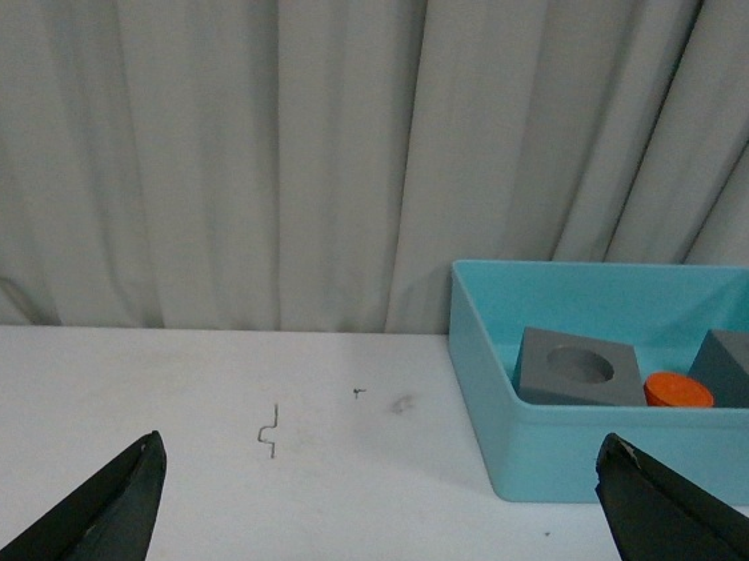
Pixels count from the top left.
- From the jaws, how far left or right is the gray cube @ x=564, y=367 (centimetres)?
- 19.1 centimetres to the right or so.
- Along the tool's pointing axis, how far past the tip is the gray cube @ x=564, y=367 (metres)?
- Roughly 0.282 metres ahead of the tips.
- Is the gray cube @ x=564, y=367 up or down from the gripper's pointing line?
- You'd move down.
